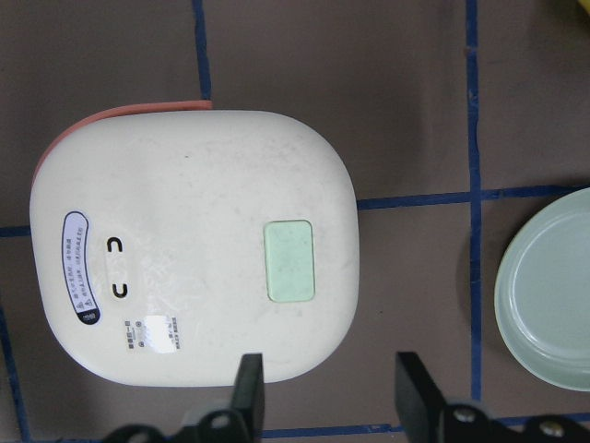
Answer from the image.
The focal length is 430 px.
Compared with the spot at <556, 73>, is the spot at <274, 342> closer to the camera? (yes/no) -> Yes
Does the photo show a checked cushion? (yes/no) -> No
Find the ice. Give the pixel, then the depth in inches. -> No ice in view
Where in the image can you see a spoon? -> Not in the image
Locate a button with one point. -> <289, 261>
